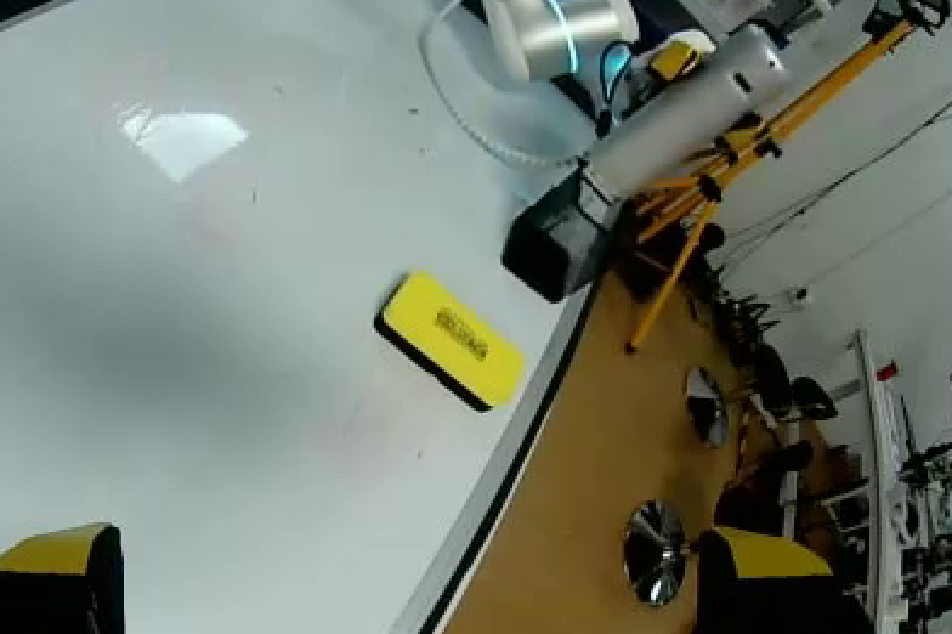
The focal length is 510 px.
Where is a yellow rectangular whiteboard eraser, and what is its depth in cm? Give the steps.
Position in the image: (455, 346)
Opposite edges: (395, 295), (514, 394)
Apparent size = √((514 - 395)² + (394 - 295)²) = 155 px
Actual size ≈ 11.2 cm
Depth = focal length · actual size / apparent size = 510 · 11.2 / 155 = 36.9 cm
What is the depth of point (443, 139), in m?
0.500
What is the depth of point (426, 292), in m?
0.365
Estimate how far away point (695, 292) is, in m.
2.371
